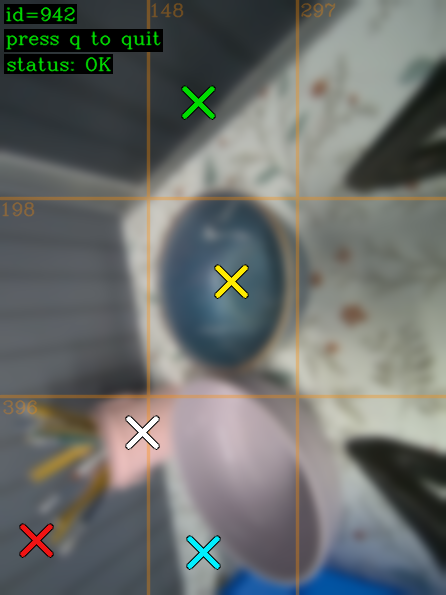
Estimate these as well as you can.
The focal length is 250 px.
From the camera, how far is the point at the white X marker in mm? 280 mm
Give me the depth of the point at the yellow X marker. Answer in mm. 267 mm
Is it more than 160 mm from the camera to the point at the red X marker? Yep
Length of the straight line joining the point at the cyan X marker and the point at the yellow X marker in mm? 388 mm
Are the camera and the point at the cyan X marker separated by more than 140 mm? Yep
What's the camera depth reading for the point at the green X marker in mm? 325 mm
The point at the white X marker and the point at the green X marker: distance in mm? 405 mm
